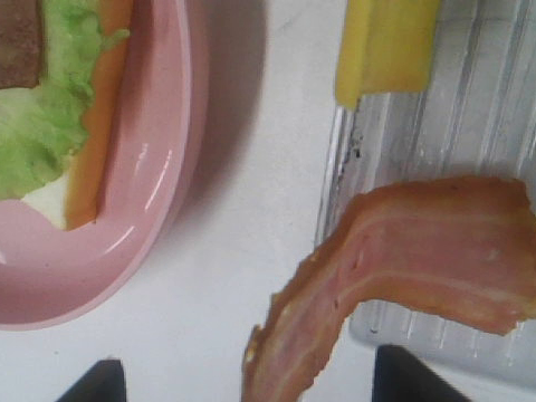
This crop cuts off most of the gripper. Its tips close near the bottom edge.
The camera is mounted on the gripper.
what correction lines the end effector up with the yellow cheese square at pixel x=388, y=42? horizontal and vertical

Translate 4 centimeters right and 7 centimeters up.

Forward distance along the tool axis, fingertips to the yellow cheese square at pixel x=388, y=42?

Around 5 centimeters to go.

